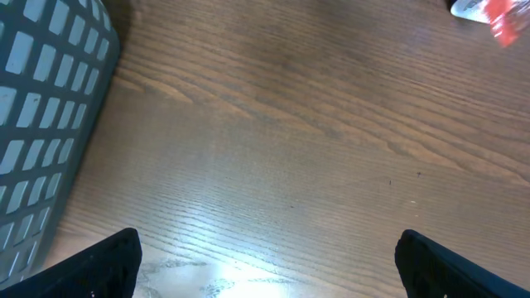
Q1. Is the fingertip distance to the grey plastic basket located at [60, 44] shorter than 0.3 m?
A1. yes

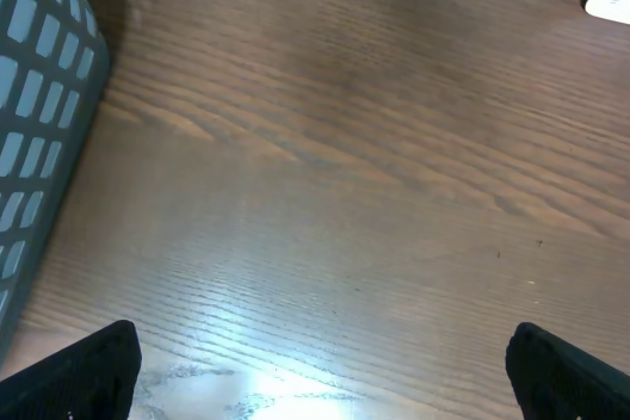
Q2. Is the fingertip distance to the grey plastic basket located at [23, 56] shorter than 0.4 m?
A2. yes

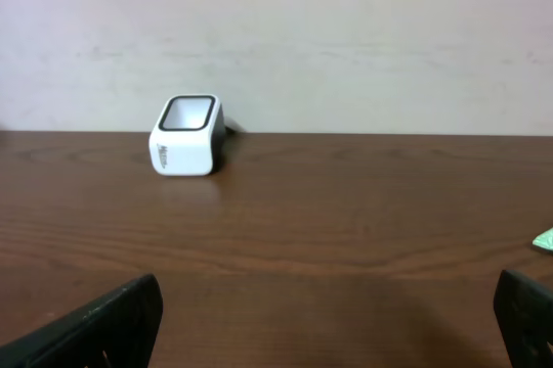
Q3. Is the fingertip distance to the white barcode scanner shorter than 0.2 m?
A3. no

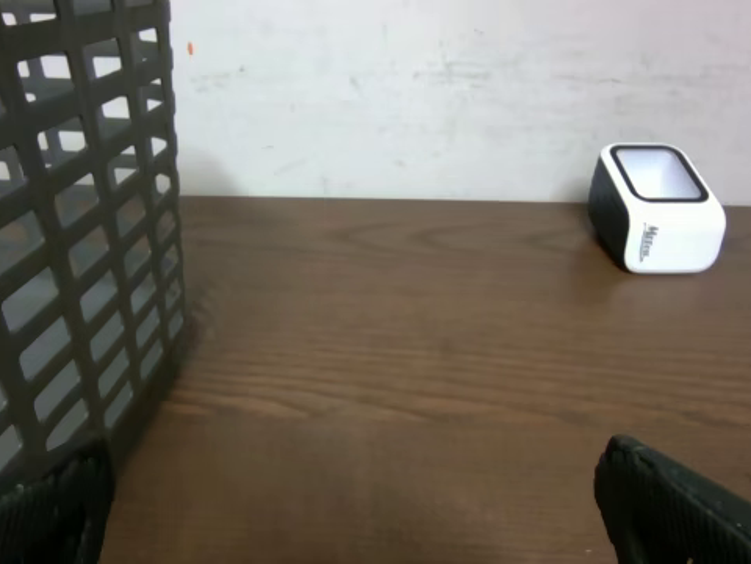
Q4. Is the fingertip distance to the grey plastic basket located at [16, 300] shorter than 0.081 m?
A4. no

